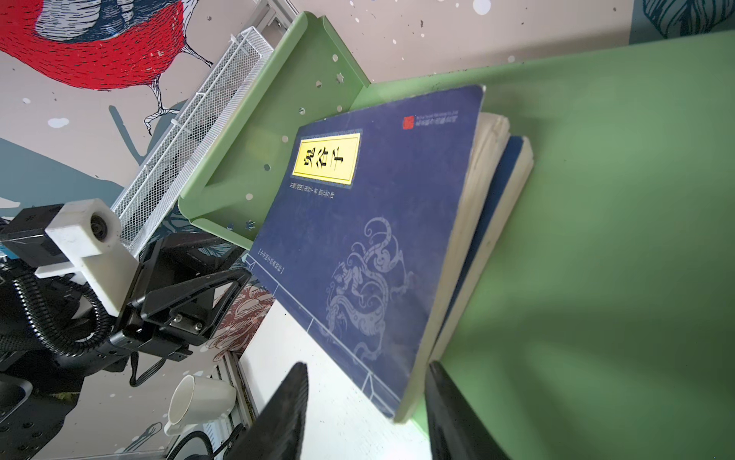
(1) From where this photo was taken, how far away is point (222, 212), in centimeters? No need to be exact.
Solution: The depth is 22 centimeters.
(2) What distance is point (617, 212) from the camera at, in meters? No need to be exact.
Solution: 0.10 meters or so.
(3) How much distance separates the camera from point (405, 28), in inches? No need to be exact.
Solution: Roughly 17 inches from the viewpoint.
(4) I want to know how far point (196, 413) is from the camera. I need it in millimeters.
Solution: 534 millimeters, roughly.
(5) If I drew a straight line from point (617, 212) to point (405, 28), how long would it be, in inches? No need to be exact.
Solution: Around 18 inches.
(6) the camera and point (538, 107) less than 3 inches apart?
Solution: No.
